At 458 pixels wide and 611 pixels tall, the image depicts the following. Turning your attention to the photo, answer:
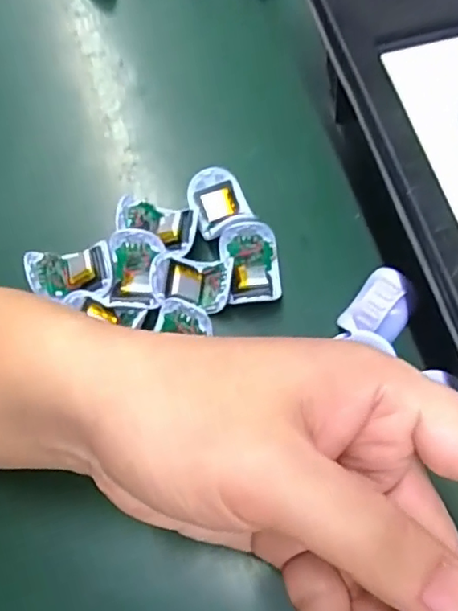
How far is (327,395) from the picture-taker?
156mm

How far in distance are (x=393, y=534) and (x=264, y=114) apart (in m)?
0.281

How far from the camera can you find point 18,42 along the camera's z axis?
1.384ft

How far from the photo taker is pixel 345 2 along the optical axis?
289mm

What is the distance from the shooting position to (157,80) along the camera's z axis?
386 mm

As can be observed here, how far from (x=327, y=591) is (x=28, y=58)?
1.271 ft

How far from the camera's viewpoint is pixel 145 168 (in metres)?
0.358

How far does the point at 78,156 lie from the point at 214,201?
0.090 meters

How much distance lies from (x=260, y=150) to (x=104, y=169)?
92 mm

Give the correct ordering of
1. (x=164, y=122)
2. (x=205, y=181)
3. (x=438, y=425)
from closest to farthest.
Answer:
(x=438, y=425) < (x=205, y=181) < (x=164, y=122)

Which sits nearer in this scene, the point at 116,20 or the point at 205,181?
the point at 205,181

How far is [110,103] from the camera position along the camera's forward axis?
1.242 feet

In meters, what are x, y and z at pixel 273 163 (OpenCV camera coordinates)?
(0.028, -0.081, 0.351)

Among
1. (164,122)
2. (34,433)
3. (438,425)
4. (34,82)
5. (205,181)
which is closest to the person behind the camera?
(438,425)

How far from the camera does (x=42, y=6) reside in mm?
428

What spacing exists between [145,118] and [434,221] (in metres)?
0.205

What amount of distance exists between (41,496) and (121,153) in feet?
0.659

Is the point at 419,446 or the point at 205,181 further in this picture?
the point at 205,181

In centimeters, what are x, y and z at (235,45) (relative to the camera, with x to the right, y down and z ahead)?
(0.7, -15.9, 39.1)

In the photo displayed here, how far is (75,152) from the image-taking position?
1.204 ft

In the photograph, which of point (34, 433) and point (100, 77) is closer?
point (34, 433)

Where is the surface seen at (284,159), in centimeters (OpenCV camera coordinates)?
(3.4, -8.3, 35.1)

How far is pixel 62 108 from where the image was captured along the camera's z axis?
387 millimetres
